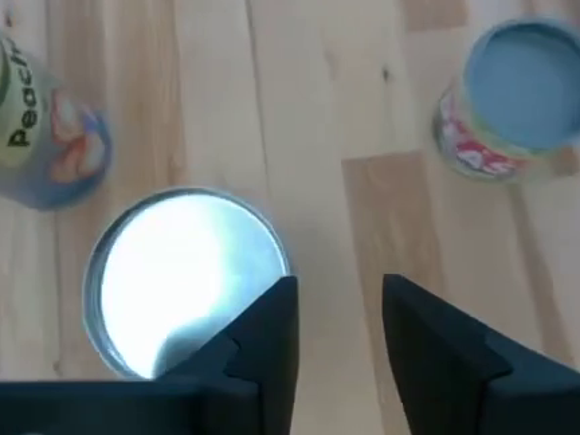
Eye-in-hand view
### the silver-topped can at pixel (185,296) or the surface at (414,271) nearer to camera
the silver-topped can at pixel (185,296)

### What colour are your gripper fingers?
Your gripper fingers are black.

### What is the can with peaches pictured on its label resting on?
It is resting on a wooden surface.

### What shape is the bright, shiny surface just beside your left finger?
Round, like a disc

